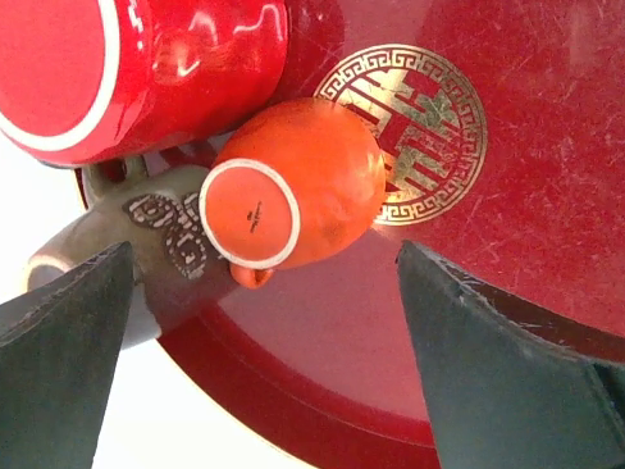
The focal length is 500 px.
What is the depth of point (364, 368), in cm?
22.9
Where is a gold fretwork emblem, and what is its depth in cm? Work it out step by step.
Location: (423, 109)
Edge pixels: (373, 48), (450, 207)
Apparent span = √((450 − 373)² + (207 − 48)²) = 177 px
Physical span ≈ 6.7 cm
Distance from the camera = focal length × physical span ÷ apparent span = 500 × 6.7 ÷ 177 = 18.9 cm
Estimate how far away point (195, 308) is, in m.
0.205
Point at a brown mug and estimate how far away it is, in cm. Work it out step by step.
Location: (146, 212)
Edge pixels: (85, 212), (228, 291)
Apparent span = √((228 − 85)² + (291 − 212)²) = 163 px
Physical span ≈ 6.9 cm
Distance from the camera = focal length × physical span ÷ apparent span = 500 × 6.9 ÷ 163 = 21.2 cm
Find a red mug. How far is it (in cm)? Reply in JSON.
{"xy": [127, 26], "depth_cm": 13.2}
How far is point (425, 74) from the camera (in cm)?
18.2
